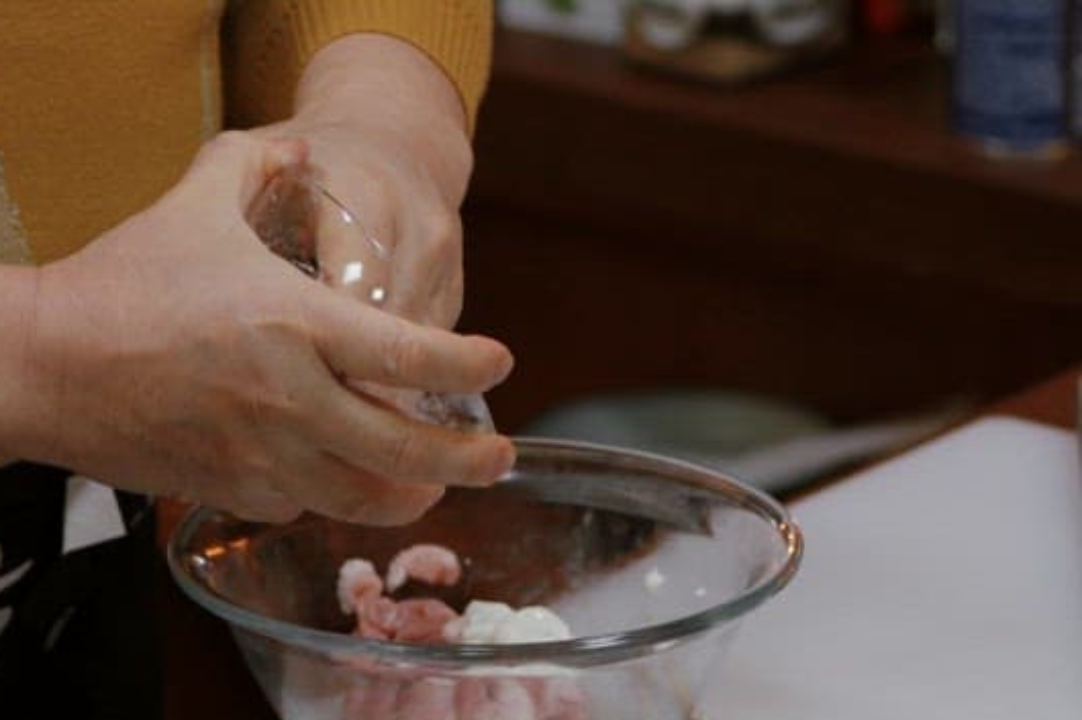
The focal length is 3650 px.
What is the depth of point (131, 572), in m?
1.65
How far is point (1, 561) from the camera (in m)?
1.56
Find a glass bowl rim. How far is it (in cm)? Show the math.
Pixel: (527, 651)
Edge pixels: (197, 602), (803, 547)
Apparent span = √((803 - 197)² + (602 - 547)²) = 608 px
Actual span ≈ 21.5 cm
Depth = focal length × actual span / apparent span = 3650 × 21.5 / 608 = 129.1 cm
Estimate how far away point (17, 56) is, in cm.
149.4
